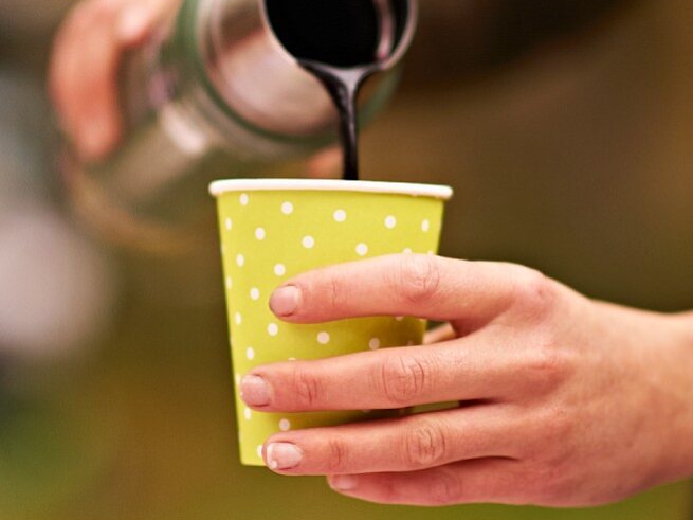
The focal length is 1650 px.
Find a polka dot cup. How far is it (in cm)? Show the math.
Location: (303, 245)
Edges: (240, 456), (359, 181)
Span in pixels = sqrt((359 - 240)**2 + (456 - 181)**2) = 300 px
Physical span ~ 9.3 cm
Depth = focal length * physical span / span in pixels = 1650 * 9.3 / 300 = 51.2 cm
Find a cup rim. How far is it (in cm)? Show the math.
Location: (333, 187)
Edges: (210, 185), (452, 192)
Span in pixels = sqrt((452 - 210)**2 + (192 - 185)**2) = 242 px
Physical span ~ 7.4 cm
Depth = focal length * physical span / span in pixels = 1650 * 7.4 / 242 = 50.5 cm
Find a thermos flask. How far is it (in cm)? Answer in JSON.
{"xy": [245, 74], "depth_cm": 59.6}
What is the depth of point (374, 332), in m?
0.517
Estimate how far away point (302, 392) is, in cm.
49.0
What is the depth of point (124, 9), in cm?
68.4
